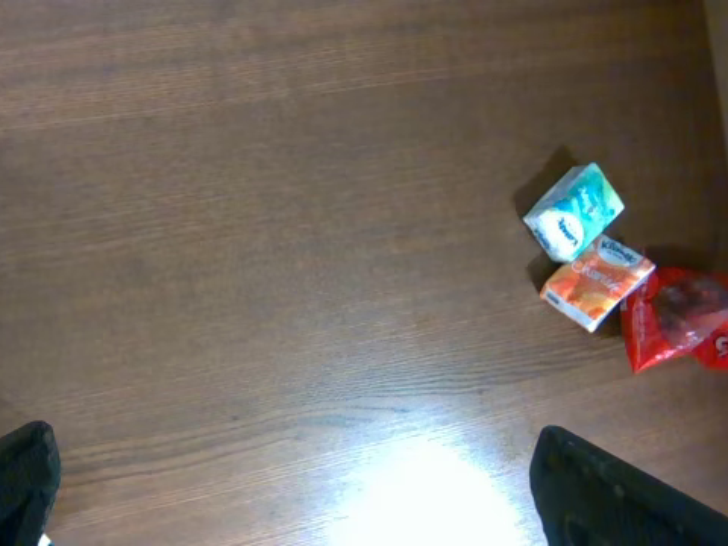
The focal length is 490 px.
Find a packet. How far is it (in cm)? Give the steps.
Position in the image: (592, 282)
Edge pixels: (562, 312), (627, 248)
Apparent size = √((627 − 562)² + (312 − 248)²) = 91 px
Physical size ≈ 7.7 cm
Depth = focal length × physical size / apparent size = 490 × 7.7 / 91 = 41.5 cm
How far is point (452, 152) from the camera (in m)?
0.43
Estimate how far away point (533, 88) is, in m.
0.45
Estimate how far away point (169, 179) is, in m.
0.39
